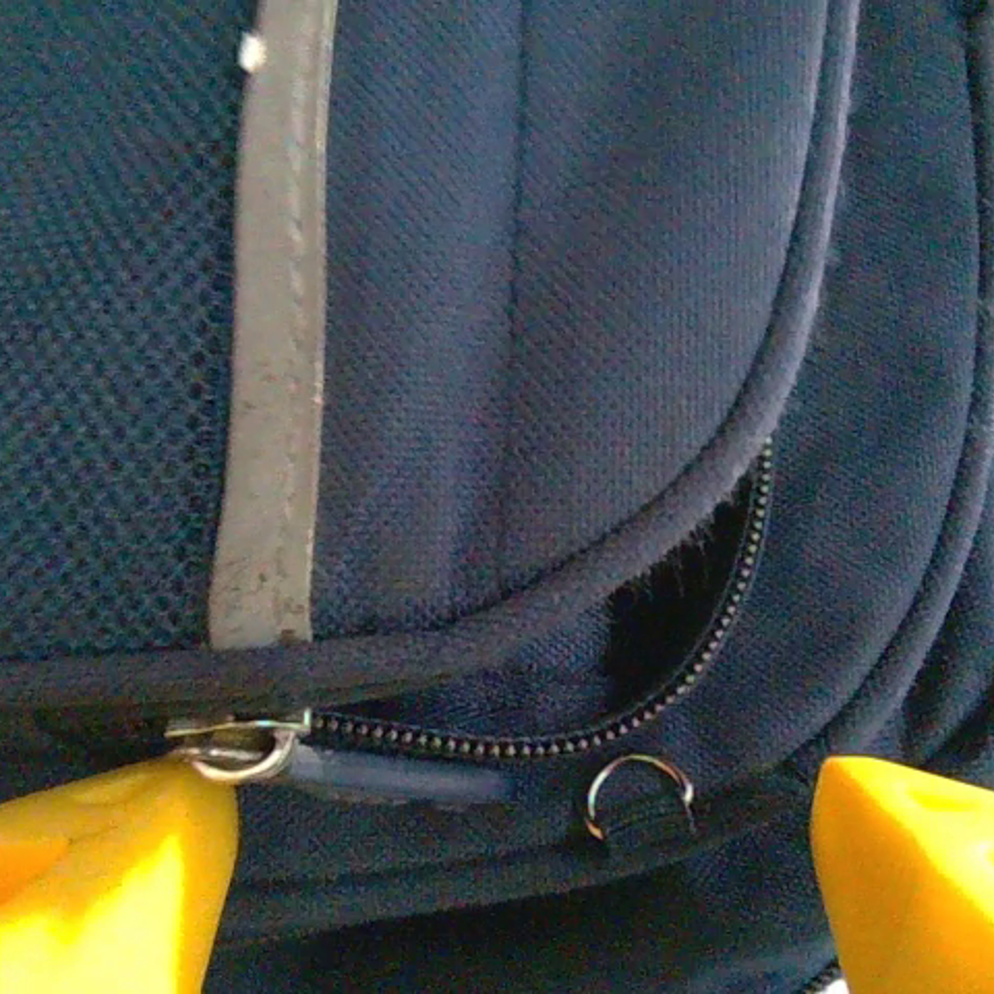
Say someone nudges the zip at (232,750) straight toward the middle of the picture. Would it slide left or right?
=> right
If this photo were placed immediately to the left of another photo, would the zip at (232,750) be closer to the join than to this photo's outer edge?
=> no
